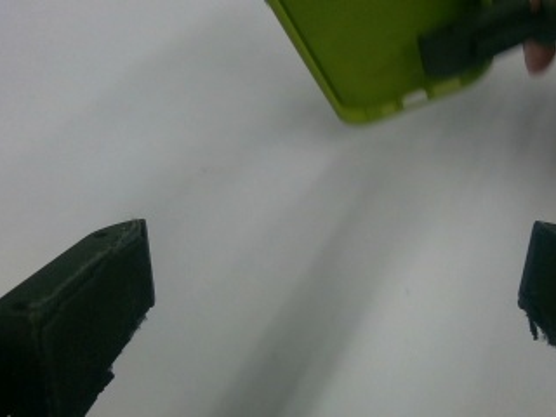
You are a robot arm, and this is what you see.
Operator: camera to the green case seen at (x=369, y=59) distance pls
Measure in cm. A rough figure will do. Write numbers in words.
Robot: Sixteen centimetres.
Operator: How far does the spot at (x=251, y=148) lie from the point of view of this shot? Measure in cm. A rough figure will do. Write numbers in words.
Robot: Twenty-two centimetres.
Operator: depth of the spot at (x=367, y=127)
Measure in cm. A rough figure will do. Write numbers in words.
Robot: Twenty-three centimetres.
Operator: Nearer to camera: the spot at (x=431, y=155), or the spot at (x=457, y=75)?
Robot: The spot at (x=457, y=75).
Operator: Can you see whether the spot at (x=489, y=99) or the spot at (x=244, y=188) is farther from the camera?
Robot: The spot at (x=489, y=99).
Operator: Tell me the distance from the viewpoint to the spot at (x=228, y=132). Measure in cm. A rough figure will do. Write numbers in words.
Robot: Twenty-three centimetres.
